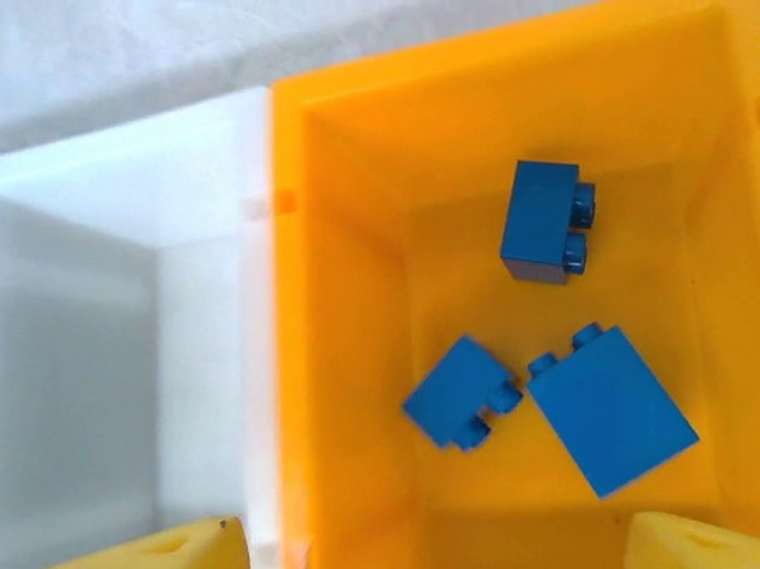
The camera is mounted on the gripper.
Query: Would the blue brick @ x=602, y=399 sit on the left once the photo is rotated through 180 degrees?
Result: Yes
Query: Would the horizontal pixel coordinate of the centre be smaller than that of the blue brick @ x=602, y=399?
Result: Yes
